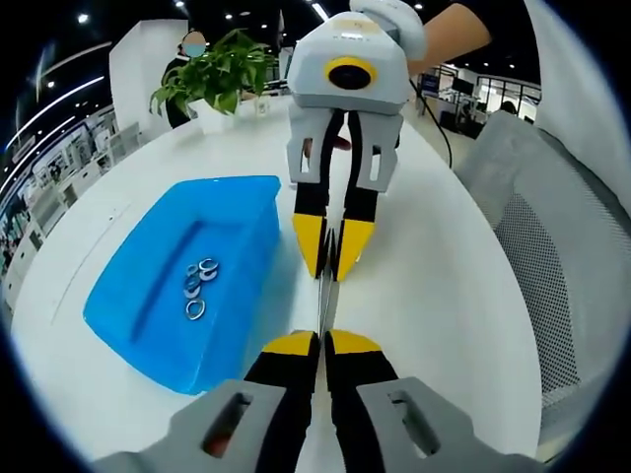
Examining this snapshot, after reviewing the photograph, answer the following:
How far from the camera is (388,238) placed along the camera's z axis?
188 millimetres

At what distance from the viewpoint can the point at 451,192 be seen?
25.6 centimetres

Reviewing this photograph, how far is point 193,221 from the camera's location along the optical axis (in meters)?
0.20

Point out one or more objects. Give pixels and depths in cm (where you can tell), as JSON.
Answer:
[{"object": "potted plant", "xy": [212, 74], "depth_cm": 37.5}, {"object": "container", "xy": [148, 256], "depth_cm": 13.9}, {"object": "grey mesh chair", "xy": [562, 256]}, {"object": "tweezers", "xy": [324, 296], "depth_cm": 14.6}]

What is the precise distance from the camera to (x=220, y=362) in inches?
3.24

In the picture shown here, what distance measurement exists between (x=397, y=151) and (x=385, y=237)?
0.26 metres

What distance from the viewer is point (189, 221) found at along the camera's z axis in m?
0.20

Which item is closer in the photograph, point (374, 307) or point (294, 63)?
point (294, 63)

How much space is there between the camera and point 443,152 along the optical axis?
2897 millimetres

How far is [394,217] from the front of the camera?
21.1 cm

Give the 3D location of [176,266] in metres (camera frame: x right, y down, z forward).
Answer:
(-0.134, 0.027, 0.161)

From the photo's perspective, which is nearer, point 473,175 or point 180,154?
point 473,175

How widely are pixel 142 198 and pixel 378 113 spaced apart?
0.39 m

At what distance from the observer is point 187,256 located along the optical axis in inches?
6.70

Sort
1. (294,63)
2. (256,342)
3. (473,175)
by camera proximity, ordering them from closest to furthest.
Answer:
(294,63) → (256,342) → (473,175)

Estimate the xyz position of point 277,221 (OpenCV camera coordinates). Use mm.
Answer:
(-39, -15, 188)

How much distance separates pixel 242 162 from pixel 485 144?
0.43 metres

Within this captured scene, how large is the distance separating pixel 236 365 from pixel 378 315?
99mm
